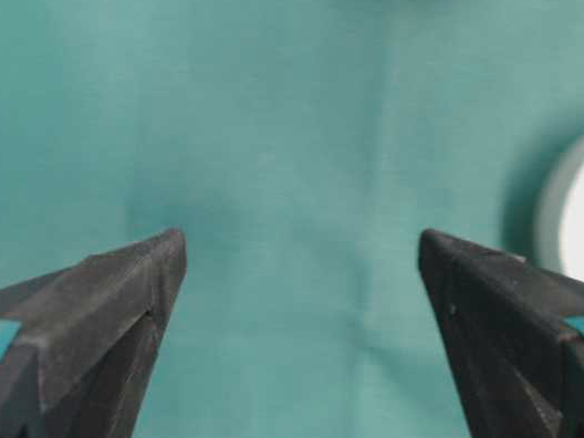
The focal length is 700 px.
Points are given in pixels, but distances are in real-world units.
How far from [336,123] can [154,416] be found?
0.355 feet

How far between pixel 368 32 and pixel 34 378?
164 mm

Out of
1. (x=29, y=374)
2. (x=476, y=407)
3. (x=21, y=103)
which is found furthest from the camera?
(x=21, y=103)

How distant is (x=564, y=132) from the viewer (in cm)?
23.2

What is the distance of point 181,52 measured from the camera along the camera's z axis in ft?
0.70

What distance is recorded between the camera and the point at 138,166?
0.21 meters

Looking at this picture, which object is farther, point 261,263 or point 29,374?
point 261,263

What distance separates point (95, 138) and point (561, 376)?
0.16 meters

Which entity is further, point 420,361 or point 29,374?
point 420,361

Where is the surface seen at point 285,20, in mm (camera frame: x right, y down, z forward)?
(-2, -61, 217)

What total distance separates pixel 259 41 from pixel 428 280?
0.320 feet

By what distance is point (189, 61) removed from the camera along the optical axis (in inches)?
8.42

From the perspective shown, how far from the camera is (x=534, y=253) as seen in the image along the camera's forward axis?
0.23 meters

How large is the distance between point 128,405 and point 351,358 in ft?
0.36

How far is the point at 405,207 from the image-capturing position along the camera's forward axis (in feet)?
0.74

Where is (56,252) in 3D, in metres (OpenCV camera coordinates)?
(-0.071, 0.010, 0.212)

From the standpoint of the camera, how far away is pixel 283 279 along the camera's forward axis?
0.729 feet

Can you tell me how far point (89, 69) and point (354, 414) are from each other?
0.14m

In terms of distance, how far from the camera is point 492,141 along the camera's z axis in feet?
0.75

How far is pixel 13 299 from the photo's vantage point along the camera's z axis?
0.11m

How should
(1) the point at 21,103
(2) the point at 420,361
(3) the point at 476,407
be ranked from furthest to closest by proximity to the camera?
(2) the point at 420,361, (1) the point at 21,103, (3) the point at 476,407

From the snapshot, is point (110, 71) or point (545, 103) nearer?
point (110, 71)

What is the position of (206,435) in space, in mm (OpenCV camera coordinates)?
(-27, 68, 222)
